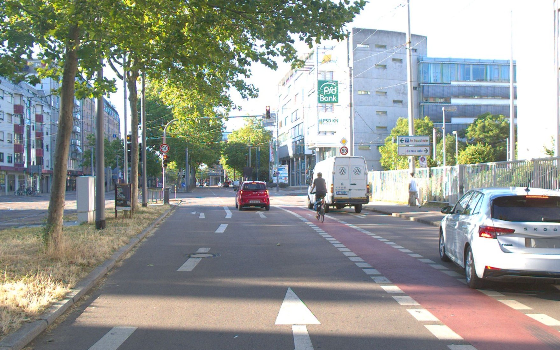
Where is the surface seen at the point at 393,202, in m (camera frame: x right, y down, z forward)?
(7.02, 1.60, 31.55)

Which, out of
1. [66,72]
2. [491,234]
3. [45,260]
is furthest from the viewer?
[66,72]

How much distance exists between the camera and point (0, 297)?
19.0 ft

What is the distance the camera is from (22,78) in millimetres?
9956

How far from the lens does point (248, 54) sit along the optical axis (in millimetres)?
12142

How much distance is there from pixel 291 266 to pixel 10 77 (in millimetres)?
5844

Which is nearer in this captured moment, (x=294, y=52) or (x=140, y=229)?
(x=294, y=52)

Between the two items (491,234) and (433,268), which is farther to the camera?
(433,268)

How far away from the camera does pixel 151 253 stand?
10.8 metres

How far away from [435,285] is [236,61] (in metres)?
7.07

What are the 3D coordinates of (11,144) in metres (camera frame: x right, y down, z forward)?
(-38.90, -4.14, 75.02)

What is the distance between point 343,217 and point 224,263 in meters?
12.4

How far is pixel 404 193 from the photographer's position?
32.0 metres

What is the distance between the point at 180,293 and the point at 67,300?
145 centimetres

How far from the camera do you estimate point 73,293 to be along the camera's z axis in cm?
657

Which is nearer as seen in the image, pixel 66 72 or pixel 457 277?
pixel 457 277

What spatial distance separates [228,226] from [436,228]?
22.4 feet

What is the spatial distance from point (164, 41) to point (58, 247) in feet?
12.8

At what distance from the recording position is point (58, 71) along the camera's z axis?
34.8 ft

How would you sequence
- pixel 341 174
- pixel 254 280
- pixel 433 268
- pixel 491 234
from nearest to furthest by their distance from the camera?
pixel 491 234 → pixel 254 280 → pixel 433 268 → pixel 341 174

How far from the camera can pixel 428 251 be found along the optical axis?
11313 millimetres

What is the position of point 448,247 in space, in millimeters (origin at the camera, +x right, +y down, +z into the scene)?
(3170, 1305, 9632)

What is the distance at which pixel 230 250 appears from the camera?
11.2 meters
